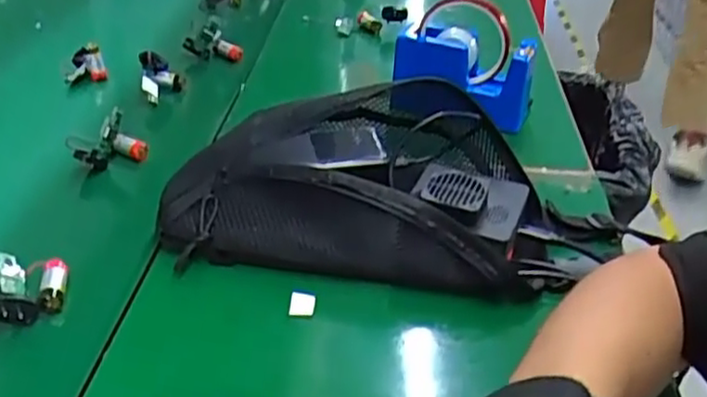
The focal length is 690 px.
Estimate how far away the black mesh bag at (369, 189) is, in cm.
51.6
